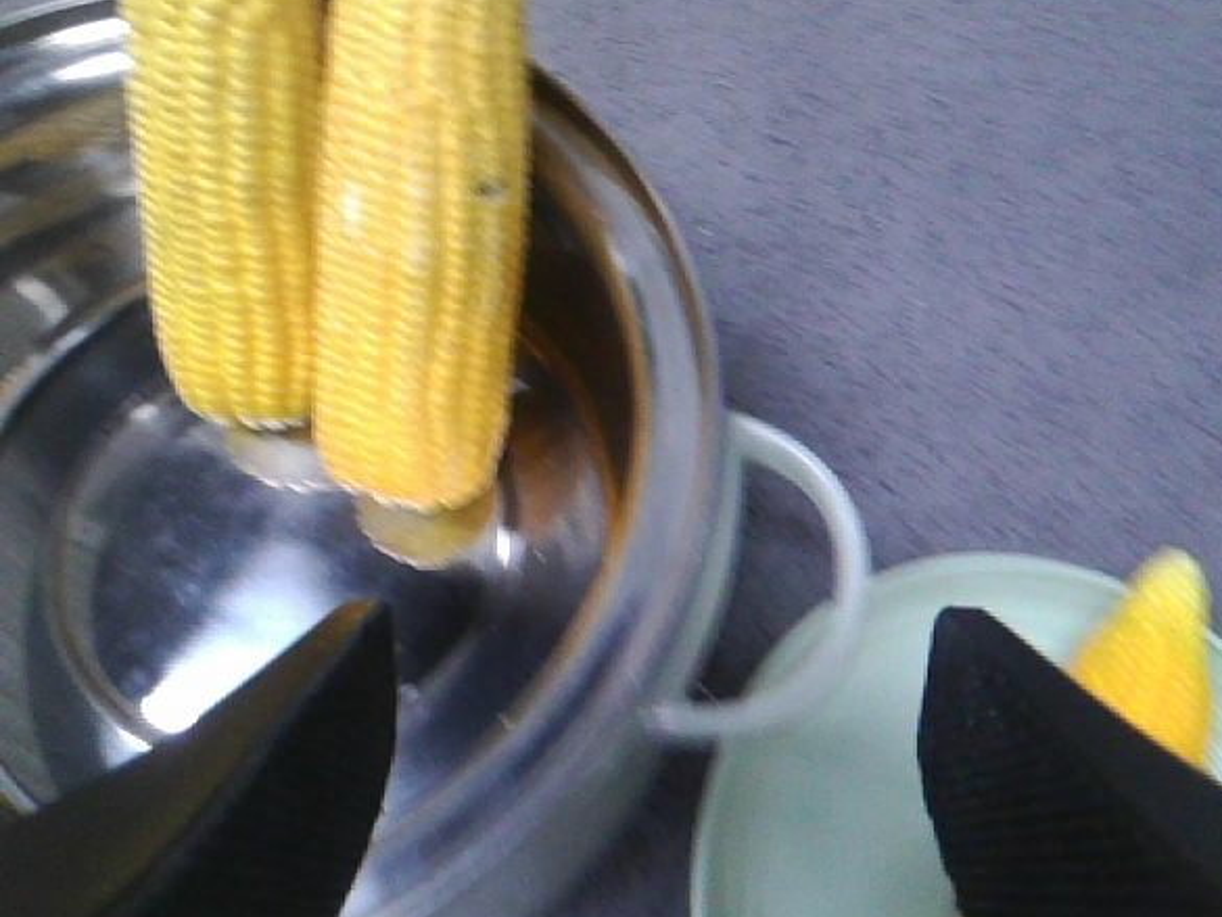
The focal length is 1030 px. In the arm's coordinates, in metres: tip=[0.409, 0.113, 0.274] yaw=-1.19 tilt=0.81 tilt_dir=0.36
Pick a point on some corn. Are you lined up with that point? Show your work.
Corn: pixel (425, 161)
Going straight down, the gripper lands at: (637, 823)
Error right in the picture ≈ -0.055 m
Error up in the picture ≈ 0.132 m
Picture right, in the arm's axes = (cos(yaw), sin(yaw)) = (cos(-1.19), sin(-1.19)) = (0.372, -0.928)
Picture up, in the arm's axes = (-sin(yaw), cos(yaw)) = (0.928, 0.372)
Move = error right × picture right + error up × picture up = -0.055 × (0.372, -0.928) + 0.132 × (0.928, 0.372) = (0.102, 0.100) m
Goal = tip + move = (0.409, 0.113) + (0.102, 0.100) = (0.511, 0.213) m
Length of the move = √(0.102² + 0.100²) = 0.143 m
Lined up (within 0.02 m)? 0.143 ≥ 0.02, so no
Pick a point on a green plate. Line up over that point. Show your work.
Green plate: pixel (815, 861)
Going straight down, the gripper lands at: (637, 823)
Error right in the picture ≈ 0.053 m
Error up in the picture ≈ -0.010 m
Picture right, in the arm's axes = (cos(yaw), sin(yaw)) = (cos(-1.19), sin(-1.19)) = (0.372, -0.928)
Picture up, in the arm's axes = (-sin(yaw), cos(yaw)) = (0.928, 0.372)
Move = error right × picture right + error up × picture up = 0.053 × (0.372, -0.928) + (-0.010) × (0.928, 0.372) = (0.010, -0.053) m
Goal = tip + move = (0.409, 0.113) + (0.010, -0.053) = (0.419, 0.060) m
Length of the move = √(0.010² + (-0.053)²) = 0.054 m
Lined up before the move (within 0.02 m)? 0.054 ≥ 0.02, so no
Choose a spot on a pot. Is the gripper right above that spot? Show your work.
Pot: pixel (159, 571)
Going straight down, the gripper lands at: (637, 823)
Error right in the picture ≈ -0.144 m
Error up in the picture ≈ 0.065 m
Picture right, in the arm's axes = (cos(yaw), sin(yaw)) = (cos(-1.19), sin(-1.19)) = (0.372, -0.928)
Picture up, in the arm's axes = (-sin(yaw), cos(yaw)) = (0.928, 0.372)
Move = error right × picture right + error up × picture up = -0.144 × (0.372, -0.928) + 0.065 × (0.928, 0.372) = (0.007, 0.158) m
Goal = tip + move = (0.409, 0.113) + (0.007, 0.158) = (0.416, 0.271) m
Length of the move = √(0.007² + 0.158²) = 0.158 m
Lined up (within 0.02 m)? 0.158 ≥ 0.02, so no
